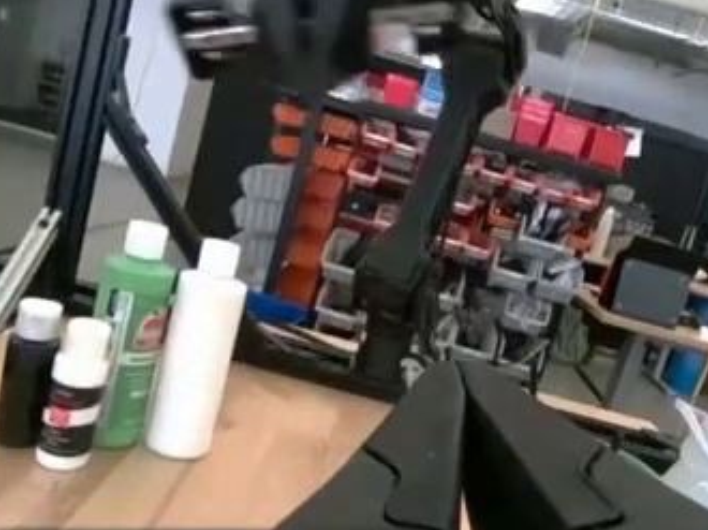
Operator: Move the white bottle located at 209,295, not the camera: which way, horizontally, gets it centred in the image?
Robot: Right.
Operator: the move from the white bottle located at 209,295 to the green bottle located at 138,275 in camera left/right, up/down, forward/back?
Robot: 4.5 cm left, 1.4 cm up and 1.4 cm back.
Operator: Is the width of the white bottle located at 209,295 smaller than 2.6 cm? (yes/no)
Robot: No.
